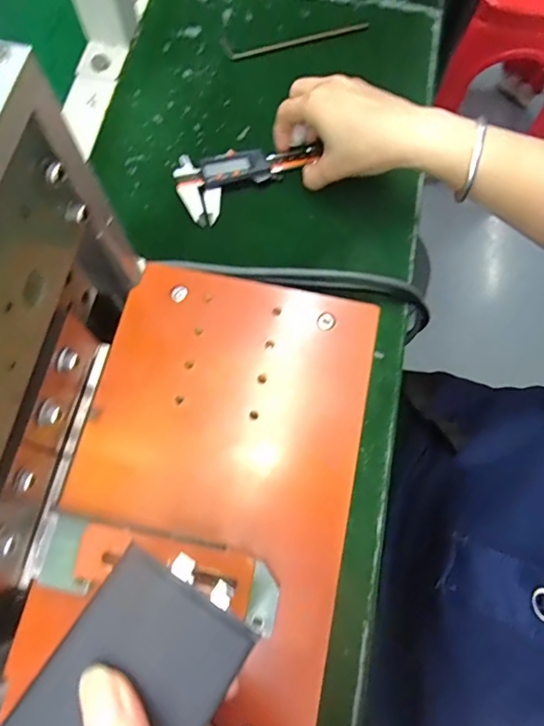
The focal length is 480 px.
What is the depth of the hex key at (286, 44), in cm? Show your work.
Edges: (221, 46), (368, 28)
Actual span: about 14.6 cm
Span in the image = sqrt((368 - 221)^2 + (46 - 28)^2) = 148 px
Distance = focal length * actual span / span in the image = 480 * 14.6 / 148 = 47.4 cm
